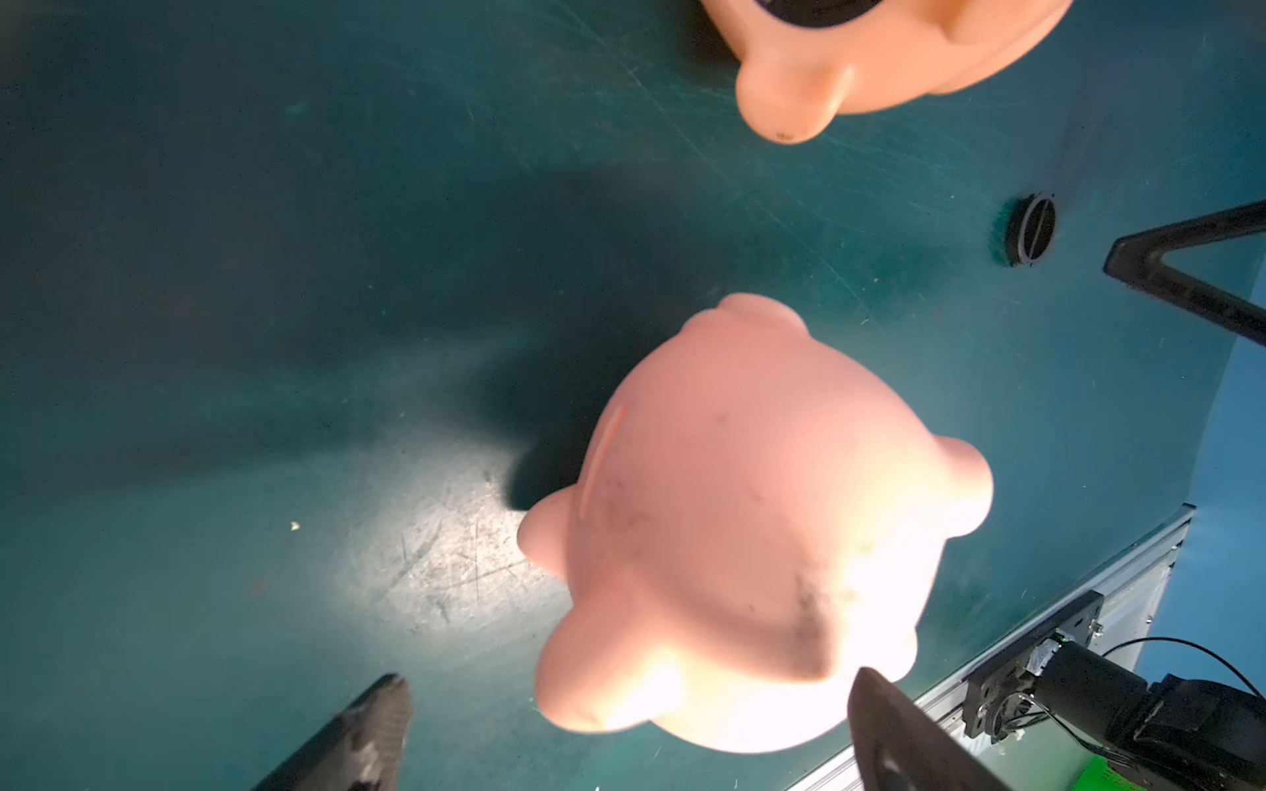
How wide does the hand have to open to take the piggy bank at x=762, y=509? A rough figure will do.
Edge to edge, the piggy bank at x=762, y=509 spans 0.09 metres.
